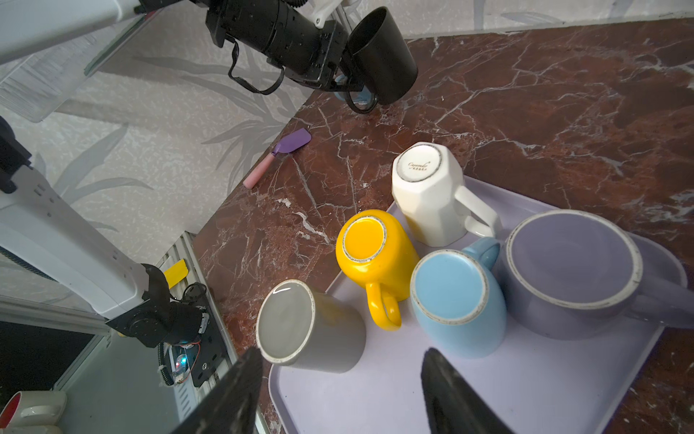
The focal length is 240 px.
which closer to fingertip, the white mug @ (x=435, y=199) or the yellow mug @ (x=377, y=255)
The yellow mug
How far is the tray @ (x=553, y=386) beyond where the jaws currently end, along the gripper axis? Write numbers in words.
Six centimetres
Under 30 centimetres from my fingertips to the purple mug @ (x=572, y=277)?
Yes
So if I just push forward from here, do I pass within 5 centimetres of the light blue mug @ (x=459, y=306)?
No
In which lateral direction, left or right, does the tray sit relative to the gripper?
Right
